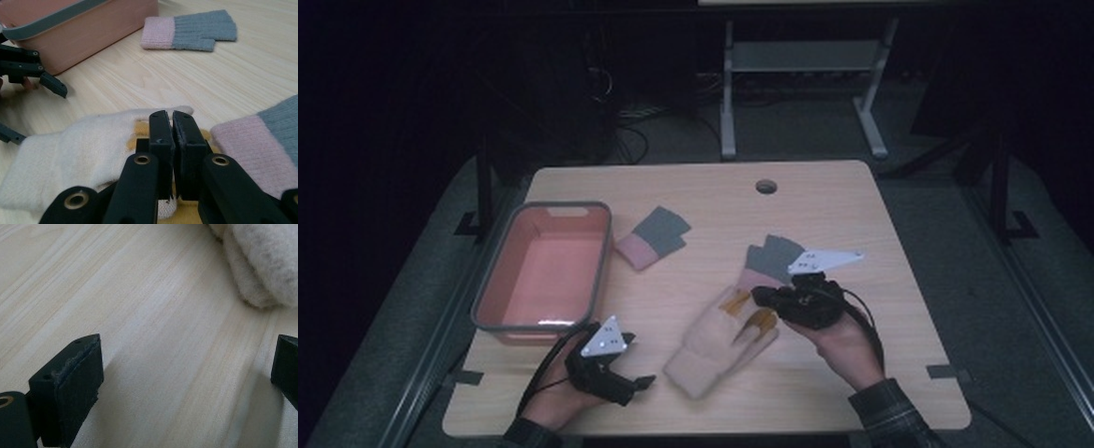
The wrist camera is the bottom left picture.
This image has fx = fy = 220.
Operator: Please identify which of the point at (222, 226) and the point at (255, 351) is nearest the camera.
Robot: the point at (255, 351)
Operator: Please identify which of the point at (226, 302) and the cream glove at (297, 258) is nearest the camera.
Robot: the cream glove at (297, 258)
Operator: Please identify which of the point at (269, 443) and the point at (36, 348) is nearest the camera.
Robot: the point at (269, 443)
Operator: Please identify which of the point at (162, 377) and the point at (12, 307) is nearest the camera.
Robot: the point at (162, 377)
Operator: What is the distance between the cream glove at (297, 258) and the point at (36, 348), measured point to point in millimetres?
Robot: ~133mm
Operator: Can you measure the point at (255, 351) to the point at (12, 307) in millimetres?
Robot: ~136mm
